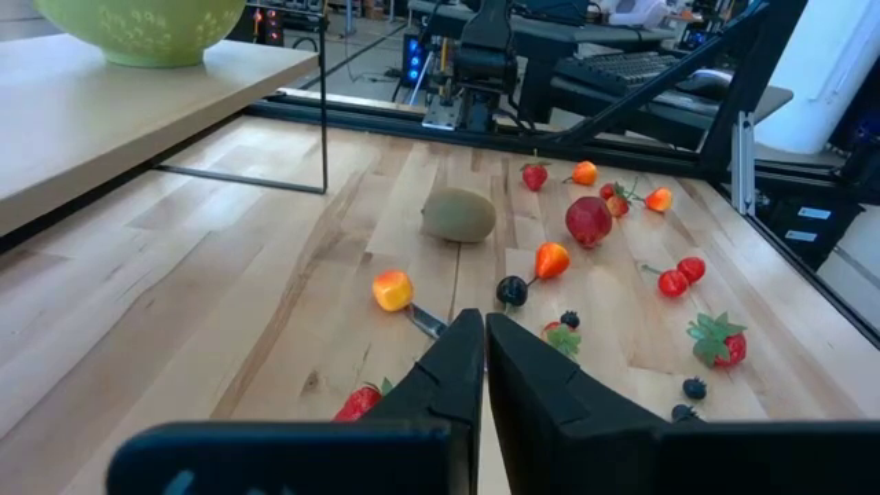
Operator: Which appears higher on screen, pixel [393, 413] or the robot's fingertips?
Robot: The robot's fingertips.
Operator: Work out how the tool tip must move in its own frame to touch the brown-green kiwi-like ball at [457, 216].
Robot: Right: 0.001 metres; down: 0.057 metres; forward: 0.312 metres.
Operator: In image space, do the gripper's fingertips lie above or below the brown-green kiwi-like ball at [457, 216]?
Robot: Below.
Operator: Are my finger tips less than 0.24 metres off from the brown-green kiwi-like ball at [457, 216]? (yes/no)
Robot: No.
